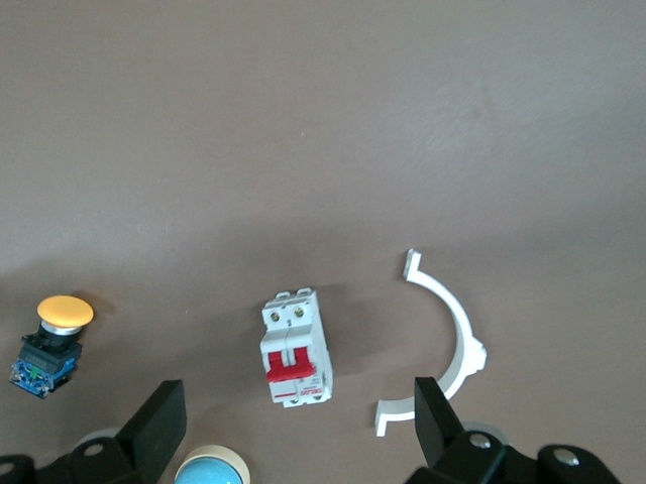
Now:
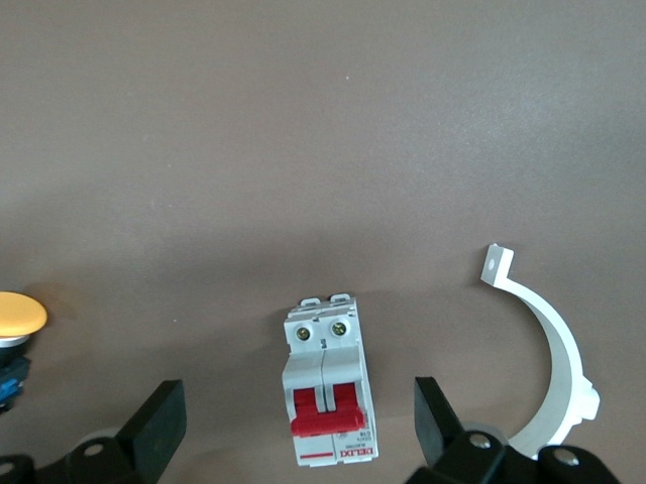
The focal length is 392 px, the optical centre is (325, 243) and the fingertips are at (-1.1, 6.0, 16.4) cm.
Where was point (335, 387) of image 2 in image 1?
[295, 350]
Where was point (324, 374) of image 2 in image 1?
[287, 342]
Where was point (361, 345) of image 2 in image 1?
[319, 324]
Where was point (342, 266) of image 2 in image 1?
[305, 268]
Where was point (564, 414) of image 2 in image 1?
[460, 368]
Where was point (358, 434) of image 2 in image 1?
[311, 379]
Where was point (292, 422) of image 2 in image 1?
[267, 373]
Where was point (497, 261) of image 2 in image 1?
[410, 261]
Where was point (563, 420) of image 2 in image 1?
[459, 372]
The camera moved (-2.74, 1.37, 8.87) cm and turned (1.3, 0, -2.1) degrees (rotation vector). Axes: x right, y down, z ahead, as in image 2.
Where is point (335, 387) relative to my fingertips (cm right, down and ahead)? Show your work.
In image 1: (295, 350)
Lens distortion: small
Corrected for the turn = (295, 350) rotated by (-1.3, 0, 2.1) degrees = (291, 358)
Shift in x = 291 - 335 = -44 px
Pixels from centre = 291 - 325 = -34 px
Depth = (focal length * move right - pixels from centre * move ahead) / shift = (392 * (-2.74) - (-34) * 8.87) / (-44) = (-1074.08 - (-301.58)) / (-44) = -772.5 / (-44) = 17.6 cm
Right of the camera = (x - centre x) * depth / focal length = (335 - 325) * 17.6 / 392 = 0.4 cm
Down from the camera = (y - centre y) * depth / focal length = (387 - 243) * 17.6 / 392 = 6.5 cm
From the fingertips = (right, down, depth) - fingertips = (0.4, 6.5, 17.6) - (-1.1, 6.0, 16.4) = (1.5, 0.5, 1.2) cm
Would closing now pinch that exact spot? maybe
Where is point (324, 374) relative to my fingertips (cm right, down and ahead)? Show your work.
In image 1: (287, 342)
Lens distortion: small
Corrected for the turn = (287, 342) rotated by (-1.3, 0, 2.1) degrees = (283, 350)
Shift in x = 283 - 324 = -41 px
Pixels from centre = 283 - 325 = -42 px
Depth = (focal length * move right - pixels from centre * move ahead) / shift = (392 * (-2.74) - (-42) * 8.87) / (-41) = (-1074.08 - (-372.54)) / (-41) = -701.54 / (-41) = 17.1 cm
Right of the camera = (x - centre x) * depth / focal length = (324 - 325) * 17.1 / 392 = 0.0 cm
Down from the camera = (y - centre y) * depth / focal length = (374 - 243) * 17.1 / 392 = 5.7 cm
From the fingertips = (right, down, depth) - fingertips = (0.0, 5.7, 17.1) - (-1.1, 6.0, 16.4) = (1.1, -0.3, 0.7) cm
Would closing now pinch that exact spot? maybe
